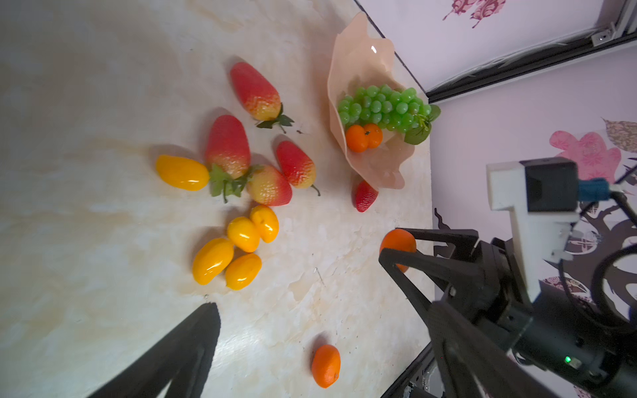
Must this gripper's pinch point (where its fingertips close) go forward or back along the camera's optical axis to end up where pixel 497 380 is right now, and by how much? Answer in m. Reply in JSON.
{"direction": "back", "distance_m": 0.037}

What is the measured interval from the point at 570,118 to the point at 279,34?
0.777m

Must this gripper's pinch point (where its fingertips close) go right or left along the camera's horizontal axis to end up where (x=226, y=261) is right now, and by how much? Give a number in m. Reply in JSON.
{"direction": "left", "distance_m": 0.084}

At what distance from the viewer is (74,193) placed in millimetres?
146

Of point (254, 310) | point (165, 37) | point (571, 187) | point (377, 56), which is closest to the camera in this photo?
point (571, 187)

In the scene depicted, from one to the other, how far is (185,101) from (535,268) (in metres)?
0.304

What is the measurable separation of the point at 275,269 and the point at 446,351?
0.672 ft

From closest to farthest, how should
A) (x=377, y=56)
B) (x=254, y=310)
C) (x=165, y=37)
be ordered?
(x=165, y=37) → (x=254, y=310) → (x=377, y=56)

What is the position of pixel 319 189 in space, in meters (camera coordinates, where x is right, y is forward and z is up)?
(0.000, 0.324, 0.002)

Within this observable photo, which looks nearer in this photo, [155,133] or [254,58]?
[155,133]

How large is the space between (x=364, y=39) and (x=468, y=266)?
33.6 cm

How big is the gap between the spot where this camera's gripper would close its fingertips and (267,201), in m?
0.150

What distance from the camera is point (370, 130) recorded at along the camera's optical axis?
38.0cm

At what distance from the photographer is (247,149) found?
21.3 cm

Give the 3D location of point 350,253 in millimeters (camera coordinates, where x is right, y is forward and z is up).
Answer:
(50, 370, -97)

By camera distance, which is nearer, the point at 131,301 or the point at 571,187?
the point at 571,187

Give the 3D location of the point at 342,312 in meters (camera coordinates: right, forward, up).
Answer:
(0.035, 0.345, -0.176)

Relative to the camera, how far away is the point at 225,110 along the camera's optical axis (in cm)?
22.6

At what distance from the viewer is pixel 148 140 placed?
0.581ft

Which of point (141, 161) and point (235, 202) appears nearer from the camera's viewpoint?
point (141, 161)

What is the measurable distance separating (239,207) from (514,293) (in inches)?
9.43

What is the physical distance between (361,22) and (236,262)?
339mm

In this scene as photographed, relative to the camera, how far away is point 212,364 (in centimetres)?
20.3

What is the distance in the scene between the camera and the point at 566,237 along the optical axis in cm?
15.4

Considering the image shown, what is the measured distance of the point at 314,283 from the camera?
0.304 meters

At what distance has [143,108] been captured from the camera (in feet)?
0.578

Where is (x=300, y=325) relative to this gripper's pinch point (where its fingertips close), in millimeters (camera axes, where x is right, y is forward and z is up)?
(-26, 186, -108)
